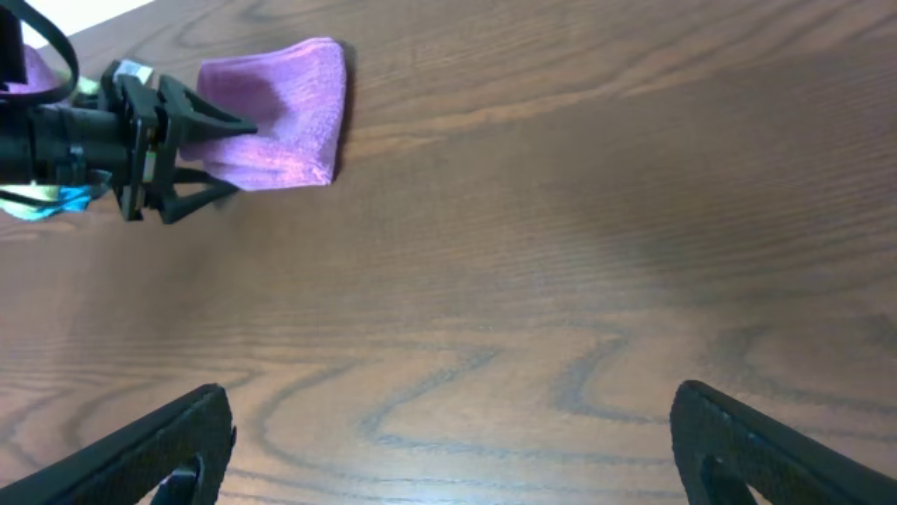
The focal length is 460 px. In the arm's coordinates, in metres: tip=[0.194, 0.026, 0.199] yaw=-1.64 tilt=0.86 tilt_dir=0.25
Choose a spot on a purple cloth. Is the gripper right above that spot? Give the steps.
Purple cloth: at (282, 89)
Going straight down, the gripper lands at: (560, 427)
Gap right in the image ≈ -0.237 m
Gap up in the image ≈ 0.304 m
Image right, in the arm's axes = (cos(yaw), sin(yaw)) = (cos(-1.64), sin(-1.64)) = (-0.069, -0.998)
Image up, in the arm's axes = (-sin(yaw), cos(yaw)) = (0.998, -0.069)
Move = gap right × image right + gap up × image up = -0.237 × (-0.069, -0.998) + 0.304 × (0.998, -0.069) = (0.320, 0.216) m
Goal = tip + move = (0.194, 0.026) + (0.320, 0.216) = (0.514, 0.242) m
Length of the move = √(0.320² + 0.216²) = 0.386 m
Lined up (within 0.02 m)? 0.386 ≥ 0.02, so no
